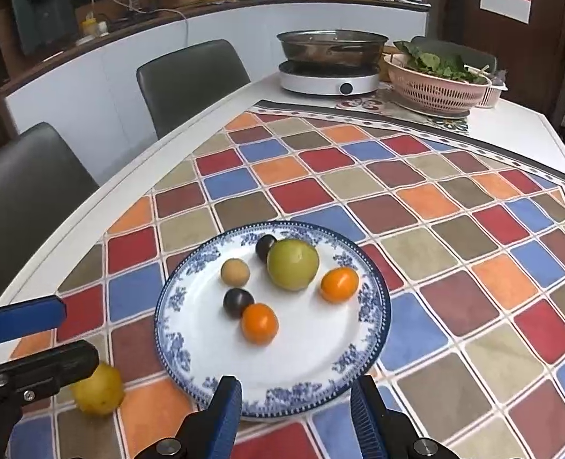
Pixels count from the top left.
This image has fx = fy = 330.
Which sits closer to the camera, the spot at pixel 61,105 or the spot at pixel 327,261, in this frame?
That's the spot at pixel 327,261.
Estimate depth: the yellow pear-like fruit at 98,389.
Close to 208 millimetres.
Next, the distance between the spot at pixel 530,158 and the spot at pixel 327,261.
Straight line: 535 millimetres.
